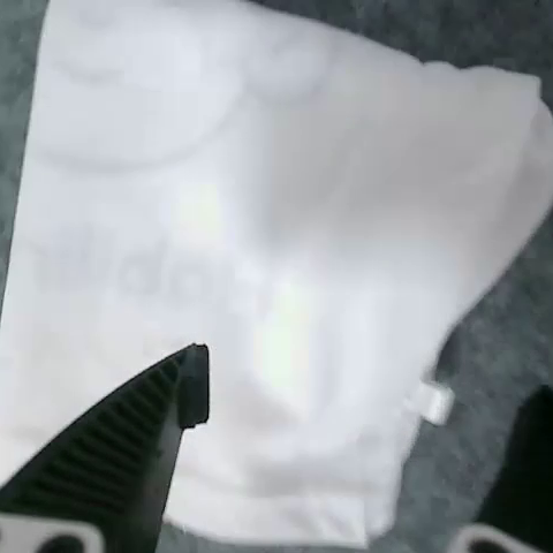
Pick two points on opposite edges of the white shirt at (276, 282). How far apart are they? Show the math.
Physical size ≈ 16.0 cm
Edge pixels: (15, 219), (455, 325)
Size in the image = √((455 - 15)² + (325 - 219)²) = 453 px
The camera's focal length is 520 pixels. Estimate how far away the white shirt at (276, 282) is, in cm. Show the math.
Depth = focal length × physical size / size in the image = 520 × 16.0 / 453 = 18.4 cm
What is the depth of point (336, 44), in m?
0.162
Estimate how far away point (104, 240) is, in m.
0.185
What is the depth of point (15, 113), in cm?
17.6
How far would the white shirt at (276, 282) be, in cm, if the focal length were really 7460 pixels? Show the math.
Depth = focal length × physical size / size in the image = 7460 × 16.0 / 453 = 263.5 cm
